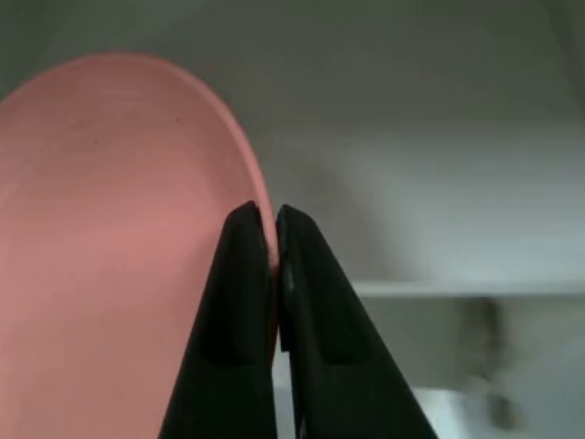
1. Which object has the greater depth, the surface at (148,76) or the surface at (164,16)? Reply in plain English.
Farther: the surface at (164,16)
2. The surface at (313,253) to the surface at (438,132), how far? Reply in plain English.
I get 159 mm.
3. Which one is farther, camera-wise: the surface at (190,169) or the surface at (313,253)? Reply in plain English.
Farther: the surface at (190,169)
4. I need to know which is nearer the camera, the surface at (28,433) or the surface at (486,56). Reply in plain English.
The surface at (28,433), I think.
